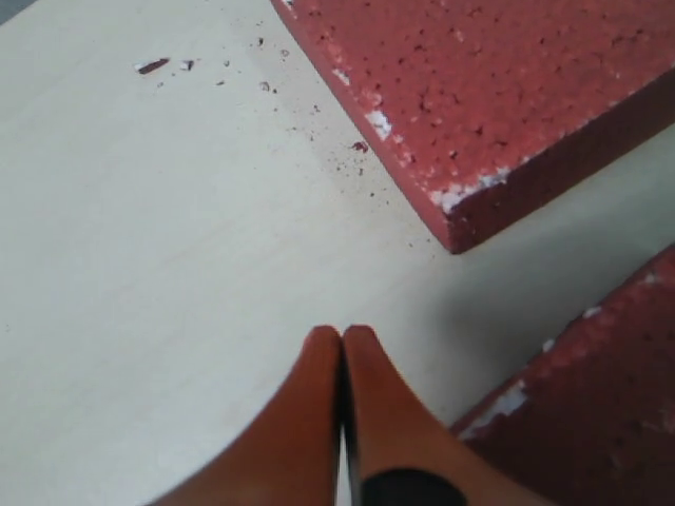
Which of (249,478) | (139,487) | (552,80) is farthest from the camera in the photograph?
(139,487)

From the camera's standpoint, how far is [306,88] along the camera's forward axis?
0.194m

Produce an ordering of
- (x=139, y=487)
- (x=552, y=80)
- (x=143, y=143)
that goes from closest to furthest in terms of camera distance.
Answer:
(x=552, y=80) < (x=139, y=487) < (x=143, y=143)

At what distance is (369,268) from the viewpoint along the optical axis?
0.169 m

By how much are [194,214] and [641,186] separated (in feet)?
0.481

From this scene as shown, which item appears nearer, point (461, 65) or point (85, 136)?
point (461, 65)

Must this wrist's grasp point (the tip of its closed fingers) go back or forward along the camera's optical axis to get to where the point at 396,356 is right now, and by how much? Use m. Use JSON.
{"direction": "forward", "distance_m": 0.039}

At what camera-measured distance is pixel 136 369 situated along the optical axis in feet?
0.585

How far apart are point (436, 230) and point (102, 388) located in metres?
0.125

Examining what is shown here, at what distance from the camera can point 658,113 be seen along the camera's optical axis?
5.48 inches

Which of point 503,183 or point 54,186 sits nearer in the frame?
point 503,183

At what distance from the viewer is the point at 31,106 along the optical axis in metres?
0.224

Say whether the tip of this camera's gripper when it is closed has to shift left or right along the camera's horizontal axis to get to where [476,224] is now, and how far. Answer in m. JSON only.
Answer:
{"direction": "right", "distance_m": 0.036}

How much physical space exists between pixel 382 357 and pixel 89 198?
0.500ft

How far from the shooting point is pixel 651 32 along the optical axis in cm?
11.7

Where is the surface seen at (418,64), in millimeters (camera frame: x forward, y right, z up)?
(129, 20, 41)

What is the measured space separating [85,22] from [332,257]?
0.159 m

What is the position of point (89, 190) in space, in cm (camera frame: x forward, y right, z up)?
(20.5, -9.7, 1.5)

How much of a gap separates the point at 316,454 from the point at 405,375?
0.092 metres

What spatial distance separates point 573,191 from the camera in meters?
0.160

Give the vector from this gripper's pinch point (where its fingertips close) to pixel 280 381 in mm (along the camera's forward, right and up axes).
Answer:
(46, -20, -16)

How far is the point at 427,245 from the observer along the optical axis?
0.166 m

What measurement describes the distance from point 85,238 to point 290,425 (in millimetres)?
152

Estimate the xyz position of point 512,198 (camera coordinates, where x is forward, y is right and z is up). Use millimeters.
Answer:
(134, 45, 8)

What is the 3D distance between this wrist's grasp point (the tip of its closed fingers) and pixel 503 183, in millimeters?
56

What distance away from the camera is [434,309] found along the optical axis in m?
0.160

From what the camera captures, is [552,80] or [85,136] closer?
[552,80]
